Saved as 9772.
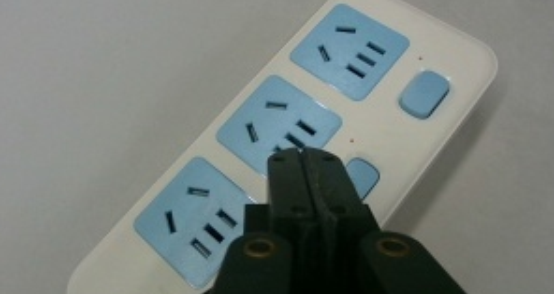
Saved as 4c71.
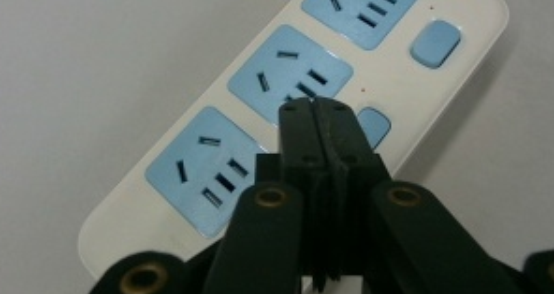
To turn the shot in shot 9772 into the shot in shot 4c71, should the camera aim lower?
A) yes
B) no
A)
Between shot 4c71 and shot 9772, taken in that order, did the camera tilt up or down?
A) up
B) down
A)
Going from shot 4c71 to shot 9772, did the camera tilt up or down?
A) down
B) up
B)
